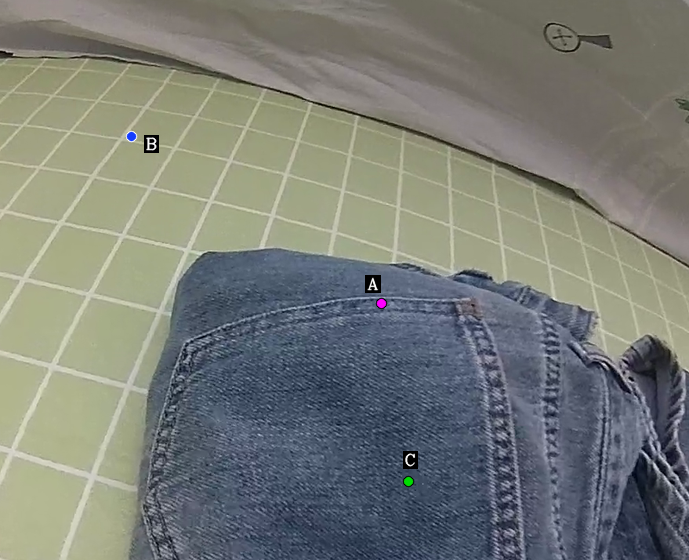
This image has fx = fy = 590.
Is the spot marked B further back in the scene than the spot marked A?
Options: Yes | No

Yes

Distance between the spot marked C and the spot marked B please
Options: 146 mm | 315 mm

315 mm

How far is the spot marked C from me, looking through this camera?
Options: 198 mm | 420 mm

198 mm

